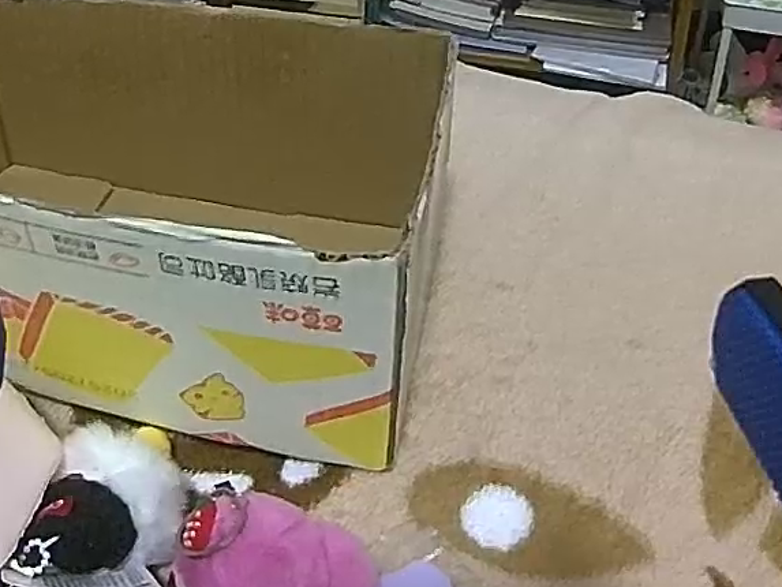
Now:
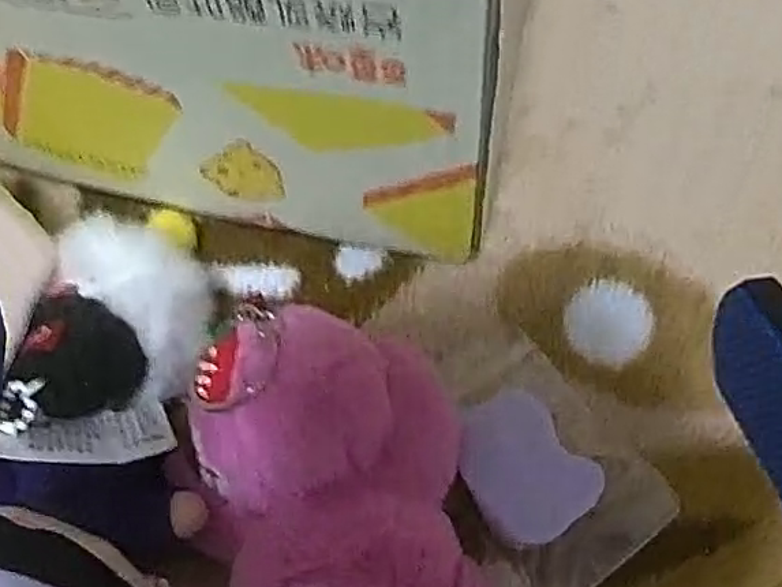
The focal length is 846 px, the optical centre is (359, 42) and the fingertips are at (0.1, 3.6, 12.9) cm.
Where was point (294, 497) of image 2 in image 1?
out of view
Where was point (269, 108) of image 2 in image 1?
[240, 349]
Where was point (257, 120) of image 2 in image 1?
[230, 358]
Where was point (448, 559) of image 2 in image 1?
out of view
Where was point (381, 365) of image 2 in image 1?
[320, 531]
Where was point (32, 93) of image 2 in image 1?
[51, 327]
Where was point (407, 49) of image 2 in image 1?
[342, 308]
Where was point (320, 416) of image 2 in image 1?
[275, 562]
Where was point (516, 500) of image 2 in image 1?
out of view
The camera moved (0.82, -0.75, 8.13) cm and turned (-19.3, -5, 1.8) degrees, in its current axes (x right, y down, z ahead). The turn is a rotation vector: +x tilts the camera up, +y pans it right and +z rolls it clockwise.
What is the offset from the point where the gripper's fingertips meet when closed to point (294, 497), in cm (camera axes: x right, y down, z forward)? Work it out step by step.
Match in image 1: out of view, so can't triangulate
Depth by eye ≈ 16.5 cm
Right of the camera ≈ -1.4 cm
Down from the camera ≈ 9.9 cm
From the fingertips = (right, down, depth) − fingertips = (-1.4, 9.9, 16.5) − (0.1, 3.6, 12.9) = (-1.5, 6.3, 3.6) cm
Between the fingers? no
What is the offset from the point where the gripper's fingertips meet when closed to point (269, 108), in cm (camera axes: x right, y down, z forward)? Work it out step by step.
Match in image 1: (240, 349)
Lens distortion: too large to triangulate
Depth by eye ≈ 20.0 cm
Right of the camera = (x − centre x) × depth / focal length = (269 − 359) × 20.0 / 846 = -2.1 cm
Down from the camera = (y − centre y) × depth / focal length = (108 − 42) × 20.0 / 846 = 1.6 cm
From the fingertips = (right, down, depth) − fingertips = (-2.1, 1.6, 20.0) − (0.1, 3.6, 12.9) = (-2.2, -2.0, 7.1) cm
Between the fingers? no
